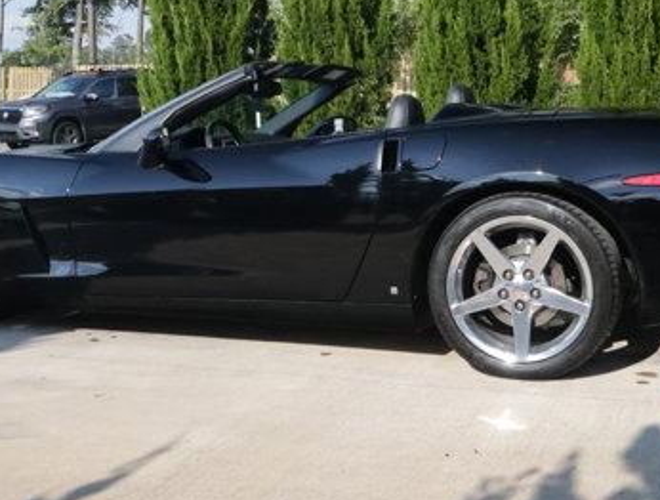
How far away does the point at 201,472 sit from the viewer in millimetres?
3463

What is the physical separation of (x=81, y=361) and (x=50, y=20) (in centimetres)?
6489

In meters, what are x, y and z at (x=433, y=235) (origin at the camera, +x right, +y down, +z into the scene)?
(0.42, -0.06, 4.63)

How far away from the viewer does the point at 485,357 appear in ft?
14.8

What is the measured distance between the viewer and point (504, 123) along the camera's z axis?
4578mm

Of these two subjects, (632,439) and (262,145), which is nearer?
(632,439)

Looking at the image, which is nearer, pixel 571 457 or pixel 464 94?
pixel 571 457

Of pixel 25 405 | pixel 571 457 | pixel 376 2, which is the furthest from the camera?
pixel 376 2

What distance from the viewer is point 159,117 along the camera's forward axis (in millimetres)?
5306

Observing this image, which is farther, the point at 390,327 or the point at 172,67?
the point at 172,67

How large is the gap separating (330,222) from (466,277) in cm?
60

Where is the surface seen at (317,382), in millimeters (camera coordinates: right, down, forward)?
(-49, 525, 4519)

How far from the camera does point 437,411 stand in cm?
408

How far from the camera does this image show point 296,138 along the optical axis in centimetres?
503

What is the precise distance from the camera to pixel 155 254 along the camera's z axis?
5.09m

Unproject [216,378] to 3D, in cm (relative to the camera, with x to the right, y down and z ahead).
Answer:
(-46, 52, 460)

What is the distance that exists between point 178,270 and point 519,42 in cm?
650

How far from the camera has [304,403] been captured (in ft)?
13.8

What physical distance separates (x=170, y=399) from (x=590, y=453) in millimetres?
1587

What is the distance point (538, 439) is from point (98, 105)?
21.9 m

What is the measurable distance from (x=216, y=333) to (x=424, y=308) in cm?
123

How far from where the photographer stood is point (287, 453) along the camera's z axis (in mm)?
3631

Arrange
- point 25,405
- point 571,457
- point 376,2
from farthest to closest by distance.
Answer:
point 376,2
point 25,405
point 571,457
